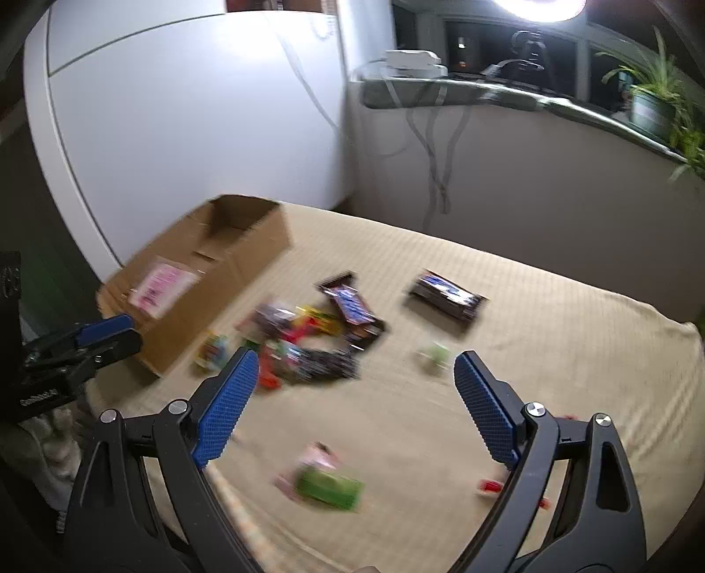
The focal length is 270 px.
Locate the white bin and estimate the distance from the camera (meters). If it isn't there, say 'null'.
null
Depth to the green-and-pink sachet, please. If it isn't there, say 'null'.
0.146 m
